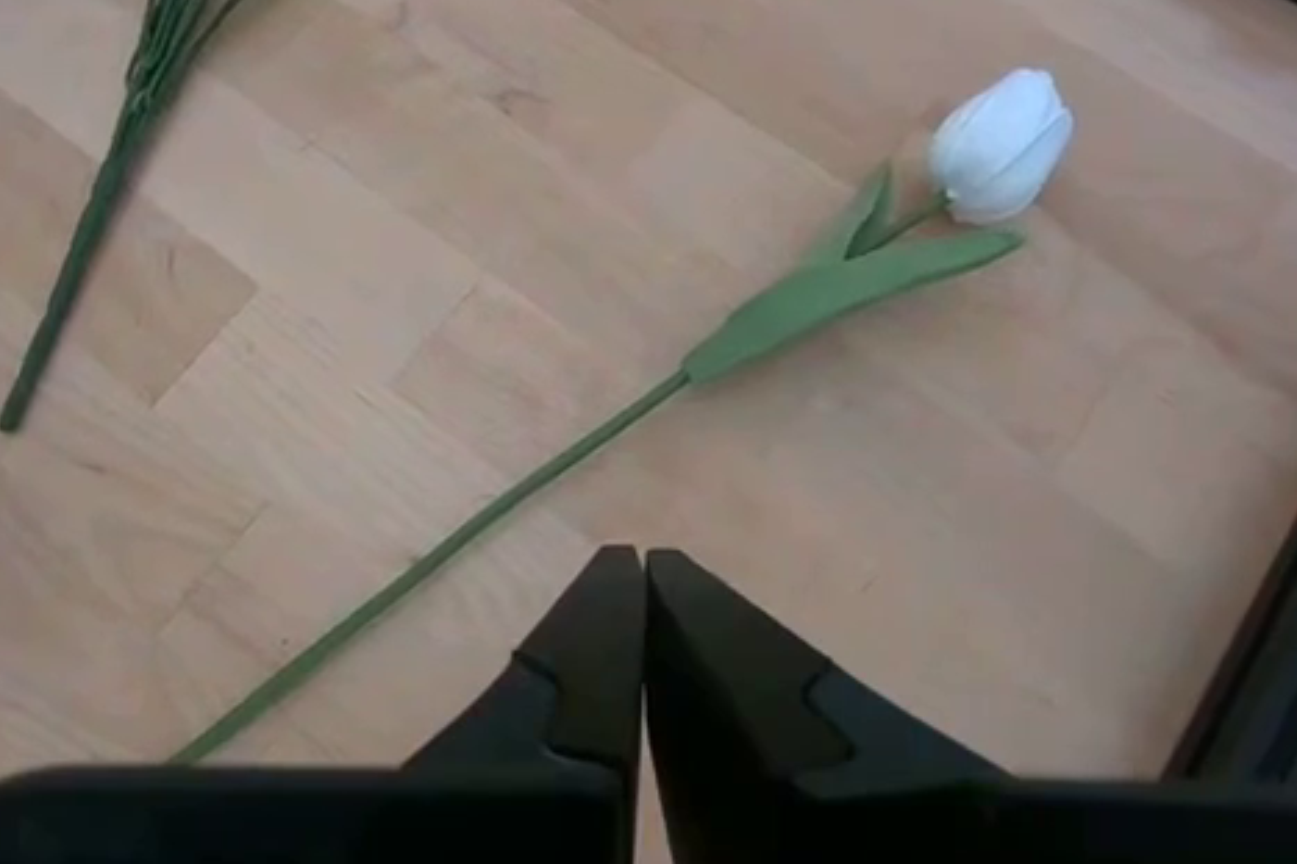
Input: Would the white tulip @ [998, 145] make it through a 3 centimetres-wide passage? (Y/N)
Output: N
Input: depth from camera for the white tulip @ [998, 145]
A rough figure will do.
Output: About 0.26 metres
